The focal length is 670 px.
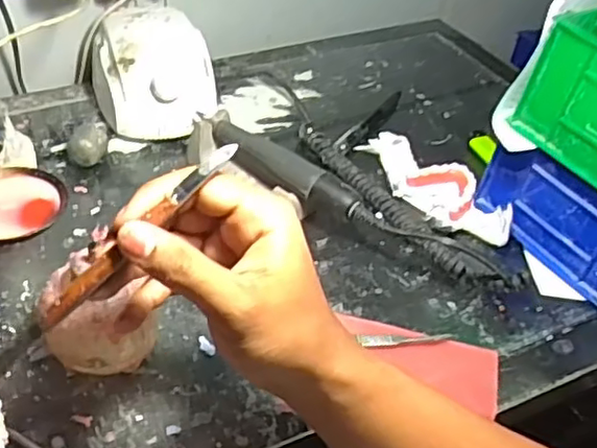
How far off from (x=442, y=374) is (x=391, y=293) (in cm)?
7.6

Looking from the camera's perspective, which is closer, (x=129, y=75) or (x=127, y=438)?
(x=127, y=438)

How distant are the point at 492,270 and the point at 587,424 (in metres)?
0.186

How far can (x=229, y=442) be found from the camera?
405 millimetres

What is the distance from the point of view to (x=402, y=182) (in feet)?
1.928

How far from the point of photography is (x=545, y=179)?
1.755 feet

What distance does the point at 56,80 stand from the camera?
0.692 m

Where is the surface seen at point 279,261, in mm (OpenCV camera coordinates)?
(-10, 19, 334)

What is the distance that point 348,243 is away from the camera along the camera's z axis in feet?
1.809

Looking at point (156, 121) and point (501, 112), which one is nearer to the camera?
point (501, 112)

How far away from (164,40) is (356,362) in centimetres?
38.2

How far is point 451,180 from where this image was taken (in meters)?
0.583

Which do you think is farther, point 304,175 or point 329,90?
point 329,90

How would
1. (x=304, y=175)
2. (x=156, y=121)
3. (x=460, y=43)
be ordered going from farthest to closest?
(x=460, y=43)
(x=156, y=121)
(x=304, y=175)

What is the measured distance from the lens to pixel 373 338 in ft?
1.555

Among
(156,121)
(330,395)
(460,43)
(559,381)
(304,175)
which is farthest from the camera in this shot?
(460,43)

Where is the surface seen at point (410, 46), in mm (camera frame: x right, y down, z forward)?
(128, -207, 811)

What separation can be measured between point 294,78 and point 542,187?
0.980 feet

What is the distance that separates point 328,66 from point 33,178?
16.84 inches

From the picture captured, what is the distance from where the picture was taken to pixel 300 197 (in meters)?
0.545

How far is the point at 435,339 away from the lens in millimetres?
475

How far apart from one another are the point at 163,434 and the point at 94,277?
0.451 feet

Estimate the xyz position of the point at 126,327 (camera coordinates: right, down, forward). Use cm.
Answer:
(-8.8, 5.3, 33.6)
